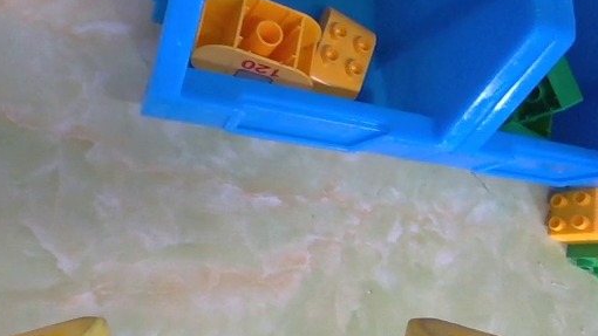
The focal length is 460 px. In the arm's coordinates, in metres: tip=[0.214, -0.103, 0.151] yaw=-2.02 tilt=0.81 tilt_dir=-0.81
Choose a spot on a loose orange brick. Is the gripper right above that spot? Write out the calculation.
Loose orange brick: at (582, 214)
Going straight down, the gripper lands at: (156, 292)
Gap right in the image ≈ 0.266 m
Gap up in the image ≈ 0.051 m
Image right, in the arm's axes = (cos(yaw), sin(yaw)) = (cos(-2.02), sin(-2.02)) = (-0.434, -0.901)
Image up, in the arm's axes = (-sin(yaw), cos(yaw)) = (0.901, -0.434)
Move = gap right * image right + gap up * image up = 0.266 * (-0.434, -0.901) + 0.051 * (0.901, -0.434) = (-0.069, -0.262) m
New position = tip + move = (0.214, -0.103) + (-0.069, -0.262) = (0.145, -0.365) m
Distance to move = sqrt((-0.069)^2 + (-0.262)^2) = 0.271 m
Lined up (within 0.02 m)? 0.271 >= 0.02, so no
